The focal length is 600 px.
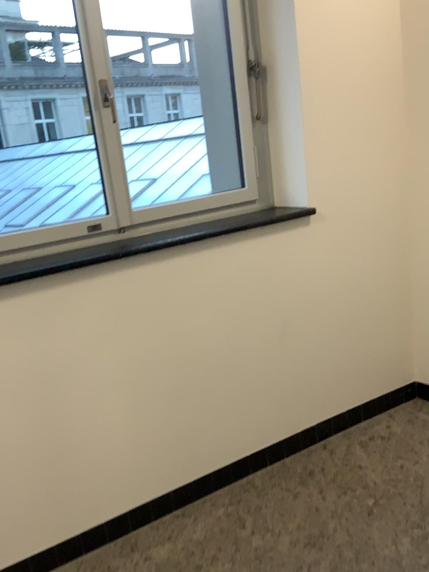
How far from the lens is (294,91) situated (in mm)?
2521

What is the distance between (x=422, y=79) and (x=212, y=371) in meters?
1.59

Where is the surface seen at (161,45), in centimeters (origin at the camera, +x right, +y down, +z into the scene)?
(-39, -176, 441)

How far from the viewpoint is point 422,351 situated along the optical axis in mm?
3124

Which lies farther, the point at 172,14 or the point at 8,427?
the point at 172,14

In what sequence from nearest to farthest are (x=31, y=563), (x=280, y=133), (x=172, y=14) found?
(x=31, y=563) < (x=280, y=133) < (x=172, y=14)

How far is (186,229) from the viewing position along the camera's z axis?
2.46 m

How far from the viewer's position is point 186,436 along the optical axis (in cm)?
244

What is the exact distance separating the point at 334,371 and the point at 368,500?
66cm

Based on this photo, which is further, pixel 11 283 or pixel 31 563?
pixel 31 563

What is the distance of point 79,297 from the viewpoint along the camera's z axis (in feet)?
6.86

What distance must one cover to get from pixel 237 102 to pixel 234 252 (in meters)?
0.66

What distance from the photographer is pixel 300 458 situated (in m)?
2.71

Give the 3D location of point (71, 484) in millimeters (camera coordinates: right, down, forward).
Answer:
(-524, 724, 2173)

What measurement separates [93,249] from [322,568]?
4.46 ft

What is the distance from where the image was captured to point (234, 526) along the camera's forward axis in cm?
229

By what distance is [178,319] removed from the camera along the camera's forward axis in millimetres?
2337

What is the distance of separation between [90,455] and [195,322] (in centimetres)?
64

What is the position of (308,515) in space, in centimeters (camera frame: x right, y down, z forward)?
(36, 88, 232)

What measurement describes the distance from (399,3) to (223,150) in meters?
1.03

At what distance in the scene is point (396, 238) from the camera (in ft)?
9.78

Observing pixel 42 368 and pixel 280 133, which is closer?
pixel 42 368

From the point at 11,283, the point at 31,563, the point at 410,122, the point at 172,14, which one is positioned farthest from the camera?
the point at 172,14
